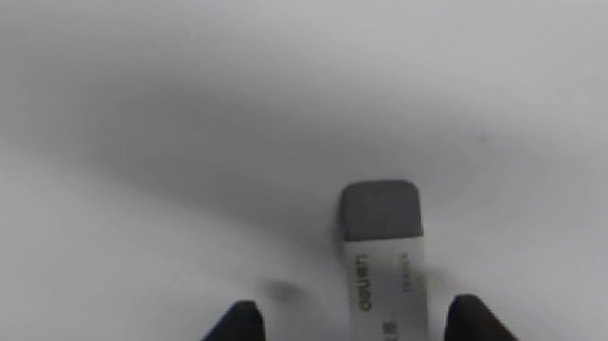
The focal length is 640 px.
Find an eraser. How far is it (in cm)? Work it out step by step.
Location: (380, 209)
Edge pixels: (352, 332), (428, 324)
Apparent size = √((428 - 352)² + (332 - 324)²) = 76 px
Actual size ≈ 1.6 cm
Distance from the camera = focal length · actual size / apparent size = 640 · 1.6 / 76 = 13.5 cm
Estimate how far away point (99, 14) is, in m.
0.123
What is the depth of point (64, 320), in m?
0.143
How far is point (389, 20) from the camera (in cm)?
12.1
